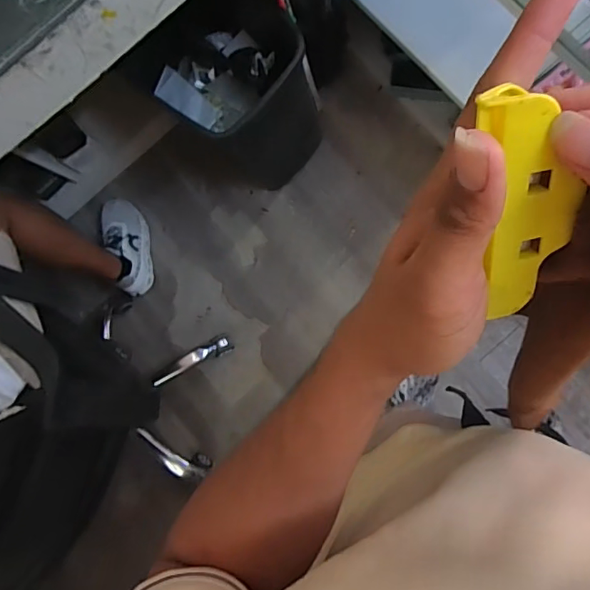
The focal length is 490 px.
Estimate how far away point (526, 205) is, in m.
0.189
